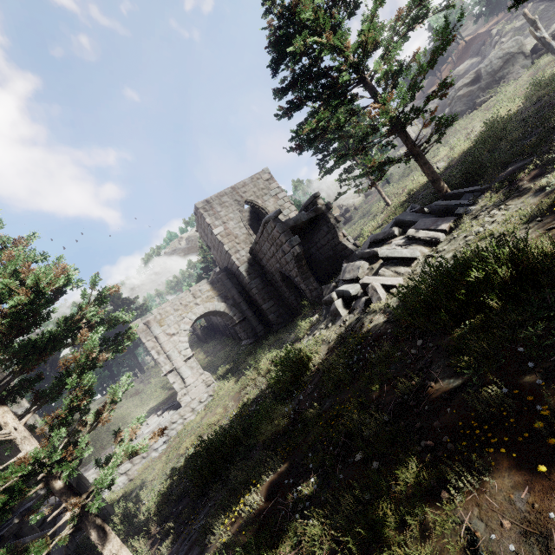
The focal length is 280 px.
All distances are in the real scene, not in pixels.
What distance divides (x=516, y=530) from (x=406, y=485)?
102cm

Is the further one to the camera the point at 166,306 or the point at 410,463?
the point at 166,306

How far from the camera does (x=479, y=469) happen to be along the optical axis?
2.23 metres

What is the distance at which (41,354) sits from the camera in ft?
20.5

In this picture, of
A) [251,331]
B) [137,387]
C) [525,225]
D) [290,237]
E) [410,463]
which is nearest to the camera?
[410,463]

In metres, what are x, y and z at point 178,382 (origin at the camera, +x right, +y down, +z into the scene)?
(-6.23, 6.61, 17.41)

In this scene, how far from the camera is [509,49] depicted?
29234 millimetres

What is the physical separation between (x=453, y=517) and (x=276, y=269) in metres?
14.0

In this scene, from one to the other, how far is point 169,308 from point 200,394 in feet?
19.2

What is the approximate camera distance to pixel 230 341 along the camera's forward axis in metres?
30.2

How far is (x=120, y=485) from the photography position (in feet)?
47.1

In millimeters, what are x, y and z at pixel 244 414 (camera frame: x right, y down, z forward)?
(-1056, 4462, 9008)

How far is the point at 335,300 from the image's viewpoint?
1024 cm

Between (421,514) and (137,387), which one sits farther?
(137,387)

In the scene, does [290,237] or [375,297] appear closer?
[375,297]

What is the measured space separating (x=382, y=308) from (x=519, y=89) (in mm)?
26734

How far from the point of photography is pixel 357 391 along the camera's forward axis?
4.62 meters

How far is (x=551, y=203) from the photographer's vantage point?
5066 mm

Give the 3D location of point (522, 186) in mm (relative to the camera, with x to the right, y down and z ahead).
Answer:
(5893, -2180, 6676)

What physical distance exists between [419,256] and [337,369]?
412cm

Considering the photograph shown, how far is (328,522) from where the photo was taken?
304 centimetres

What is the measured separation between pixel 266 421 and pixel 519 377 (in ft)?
16.2

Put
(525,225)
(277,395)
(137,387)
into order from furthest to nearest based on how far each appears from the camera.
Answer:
(137,387)
(277,395)
(525,225)
